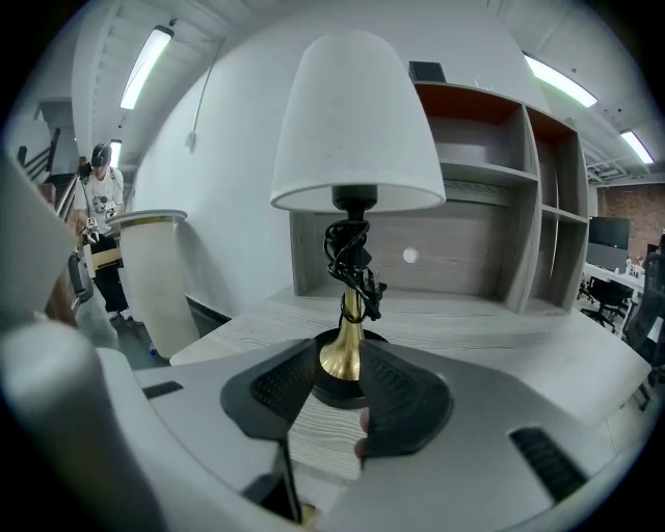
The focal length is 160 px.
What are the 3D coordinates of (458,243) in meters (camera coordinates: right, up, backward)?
(0.355, 0.058, -0.380)

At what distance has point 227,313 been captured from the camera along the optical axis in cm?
83.3

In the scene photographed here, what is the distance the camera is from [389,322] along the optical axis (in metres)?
0.296

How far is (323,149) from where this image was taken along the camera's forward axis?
0.085m

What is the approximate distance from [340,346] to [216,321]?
1122 mm

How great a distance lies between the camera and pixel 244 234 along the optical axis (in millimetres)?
647

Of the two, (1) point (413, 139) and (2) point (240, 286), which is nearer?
(1) point (413, 139)

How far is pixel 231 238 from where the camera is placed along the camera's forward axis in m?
0.685

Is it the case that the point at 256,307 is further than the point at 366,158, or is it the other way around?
the point at 256,307

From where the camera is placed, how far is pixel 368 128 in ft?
0.251

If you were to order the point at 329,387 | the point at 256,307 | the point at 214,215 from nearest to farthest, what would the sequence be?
the point at 329,387, the point at 256,307, the point at 214,215

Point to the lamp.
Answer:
[352,113]

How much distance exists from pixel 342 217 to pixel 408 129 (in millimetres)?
394

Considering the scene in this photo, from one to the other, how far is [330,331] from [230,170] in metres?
0.839

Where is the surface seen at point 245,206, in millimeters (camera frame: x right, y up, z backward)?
(-392, 255, -614)

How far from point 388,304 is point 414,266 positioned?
0.158 metres

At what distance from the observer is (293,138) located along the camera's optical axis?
8.9 centimetres

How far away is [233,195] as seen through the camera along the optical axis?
631 millimetres
